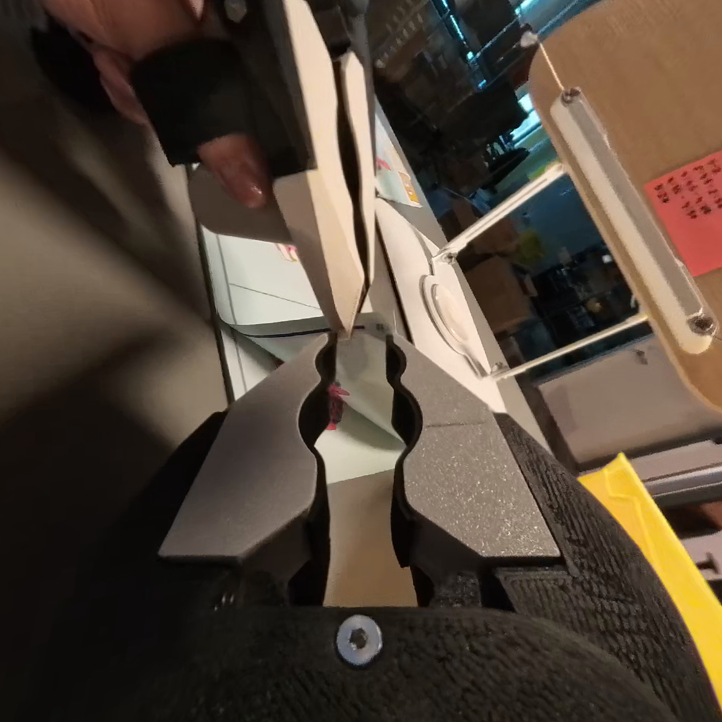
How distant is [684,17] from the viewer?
0.291m

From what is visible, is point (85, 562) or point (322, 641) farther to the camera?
point (85, 562)

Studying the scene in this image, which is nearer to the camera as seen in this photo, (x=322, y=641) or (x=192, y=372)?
(x=322, y=641)

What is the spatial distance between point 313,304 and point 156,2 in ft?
0.428

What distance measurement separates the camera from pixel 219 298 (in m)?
0.166

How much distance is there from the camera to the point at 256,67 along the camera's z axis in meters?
0.096

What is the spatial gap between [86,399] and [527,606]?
0.121m

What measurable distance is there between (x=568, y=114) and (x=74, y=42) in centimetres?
30.2

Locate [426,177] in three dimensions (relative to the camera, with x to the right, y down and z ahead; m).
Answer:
(0.637, -1.790, 3.837)

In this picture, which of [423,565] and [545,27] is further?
[545,27]

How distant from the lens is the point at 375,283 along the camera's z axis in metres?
0.299

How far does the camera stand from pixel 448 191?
4104 mm

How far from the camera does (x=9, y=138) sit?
0.127 metres

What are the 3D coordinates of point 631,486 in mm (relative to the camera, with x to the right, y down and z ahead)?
(140, 66, 197)

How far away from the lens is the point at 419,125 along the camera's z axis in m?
4.089

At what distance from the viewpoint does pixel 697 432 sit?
3204 mm

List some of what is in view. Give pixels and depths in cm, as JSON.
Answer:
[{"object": "wooden board", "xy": [698, 63], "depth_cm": 28.3}]

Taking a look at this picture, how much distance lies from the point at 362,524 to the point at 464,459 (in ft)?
0.366
